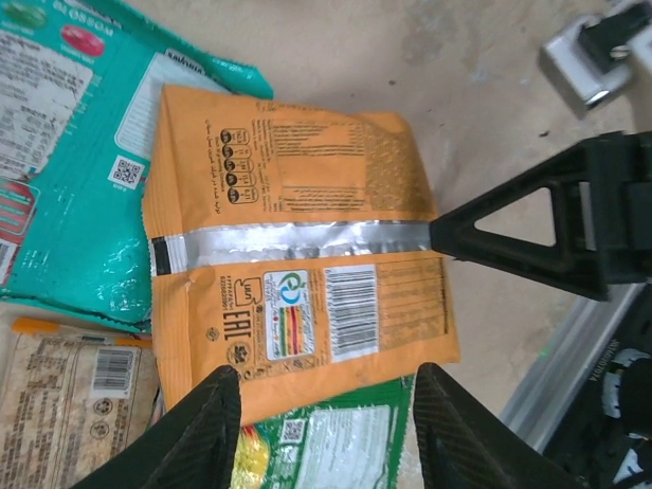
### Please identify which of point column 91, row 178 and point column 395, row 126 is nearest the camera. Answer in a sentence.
It looks like point column 91, row 178 is nearer.

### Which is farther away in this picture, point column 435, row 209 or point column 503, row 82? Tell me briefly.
Farther: point column 503, row 82

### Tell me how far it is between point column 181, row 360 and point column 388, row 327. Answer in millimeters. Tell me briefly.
Estimated: 103 millimetres.

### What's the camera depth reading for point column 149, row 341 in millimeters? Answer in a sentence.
I'd estimate 199 millimetres.

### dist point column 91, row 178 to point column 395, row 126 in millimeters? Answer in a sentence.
I get 157 millimetres.

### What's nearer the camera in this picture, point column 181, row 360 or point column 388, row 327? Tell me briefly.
Closer: point column 181, row 360

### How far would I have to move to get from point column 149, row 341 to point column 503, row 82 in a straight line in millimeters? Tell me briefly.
Roughly 308 millimetres.

